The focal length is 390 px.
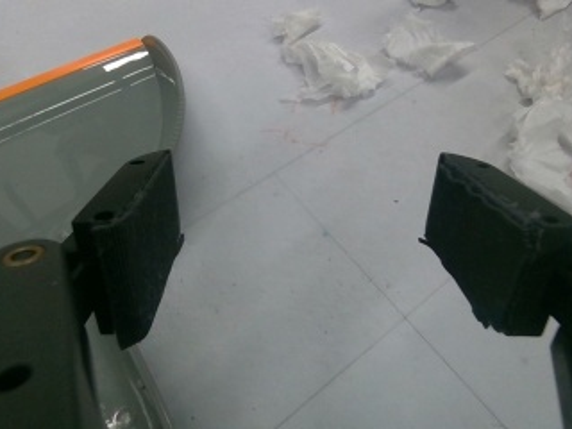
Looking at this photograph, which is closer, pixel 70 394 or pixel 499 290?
pixel 70 394

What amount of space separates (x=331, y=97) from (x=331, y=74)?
15mm

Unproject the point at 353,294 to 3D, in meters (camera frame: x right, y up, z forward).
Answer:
(0.029, -0.035, 0.169)

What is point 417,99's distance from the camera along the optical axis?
225 millimetres

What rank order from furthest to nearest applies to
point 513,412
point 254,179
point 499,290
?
point 254,179 → point 513,412 → point 499,290

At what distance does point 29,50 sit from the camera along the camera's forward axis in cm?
24.8

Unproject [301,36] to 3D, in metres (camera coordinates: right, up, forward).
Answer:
(0.010, 0.116, 0.252)

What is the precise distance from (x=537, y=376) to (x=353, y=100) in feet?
0.52

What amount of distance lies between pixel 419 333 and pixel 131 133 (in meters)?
0.18

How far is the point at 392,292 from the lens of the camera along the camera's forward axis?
17.0 centimetres

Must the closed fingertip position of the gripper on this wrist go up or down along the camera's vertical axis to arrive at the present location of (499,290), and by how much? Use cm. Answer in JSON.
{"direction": "down", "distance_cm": 2.1}

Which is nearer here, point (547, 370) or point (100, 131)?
point (547, 370)

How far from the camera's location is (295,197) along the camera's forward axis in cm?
19.3

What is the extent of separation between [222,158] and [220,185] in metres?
0.02

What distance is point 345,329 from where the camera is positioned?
162 millimetres

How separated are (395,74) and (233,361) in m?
0.19

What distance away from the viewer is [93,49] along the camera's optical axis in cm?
24.8

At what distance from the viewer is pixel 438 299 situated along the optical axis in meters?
0.17

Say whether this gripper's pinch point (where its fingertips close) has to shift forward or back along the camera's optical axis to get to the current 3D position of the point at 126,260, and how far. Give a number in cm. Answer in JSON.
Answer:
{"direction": "back", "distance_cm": 3.1}

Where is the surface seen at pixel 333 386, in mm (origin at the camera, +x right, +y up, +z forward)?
(18, -67, 151)

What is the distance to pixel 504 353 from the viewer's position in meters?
0.16

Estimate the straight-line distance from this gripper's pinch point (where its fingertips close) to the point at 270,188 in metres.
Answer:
0.09

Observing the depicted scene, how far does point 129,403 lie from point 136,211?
10.2 cm

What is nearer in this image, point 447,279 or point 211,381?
point 211,381

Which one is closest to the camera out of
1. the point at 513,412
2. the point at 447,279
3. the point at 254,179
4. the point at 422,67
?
the point at 513,412

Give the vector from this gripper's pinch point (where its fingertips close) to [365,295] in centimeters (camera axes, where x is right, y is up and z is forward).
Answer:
(3.1, -4.0, 6.1)

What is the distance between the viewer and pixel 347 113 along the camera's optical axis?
22.0 centimetres
